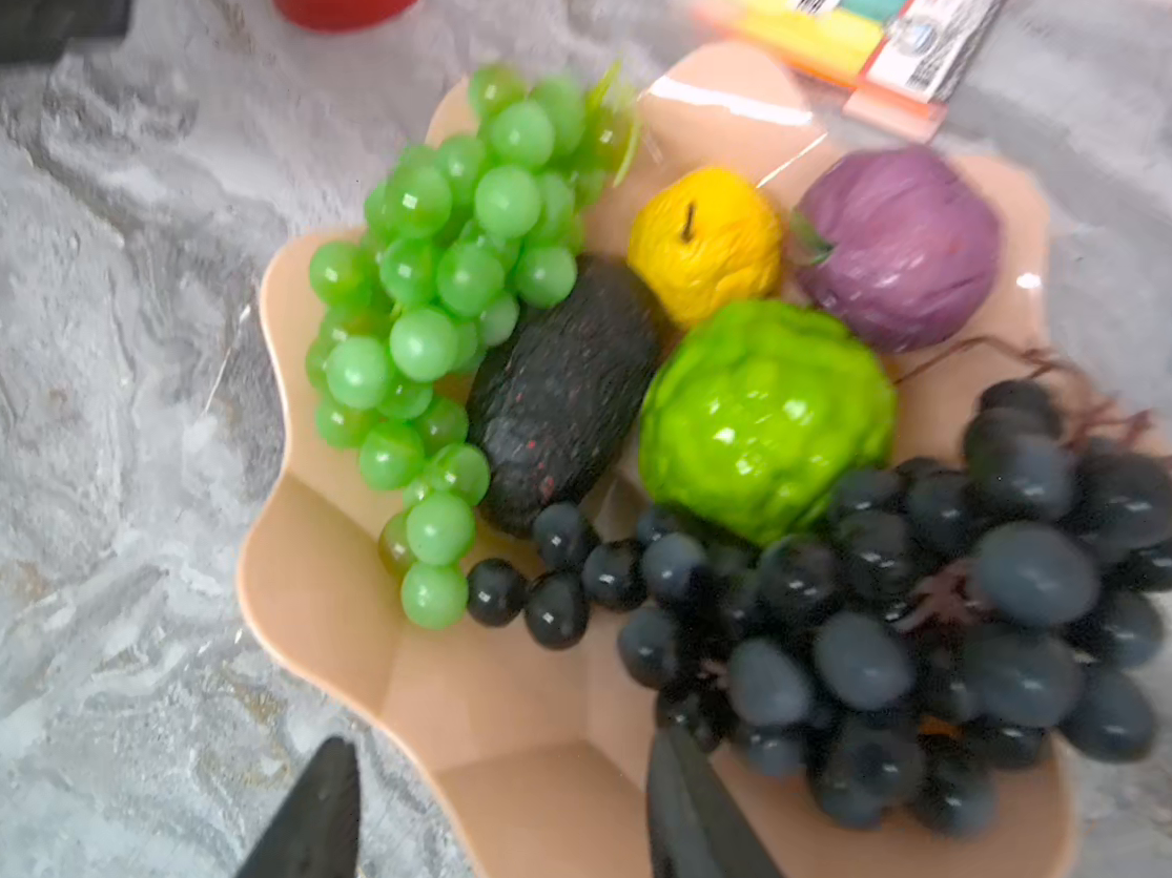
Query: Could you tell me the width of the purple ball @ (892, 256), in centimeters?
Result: 5.6 cm
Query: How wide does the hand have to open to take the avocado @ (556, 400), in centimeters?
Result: 4.6 cm
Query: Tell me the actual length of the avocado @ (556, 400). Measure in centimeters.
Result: 7.2 cm
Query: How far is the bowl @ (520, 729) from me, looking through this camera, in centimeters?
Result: 19.0 cm
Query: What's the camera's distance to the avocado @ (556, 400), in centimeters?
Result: 20.9 cm
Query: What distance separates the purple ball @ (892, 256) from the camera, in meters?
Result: 0.201 m
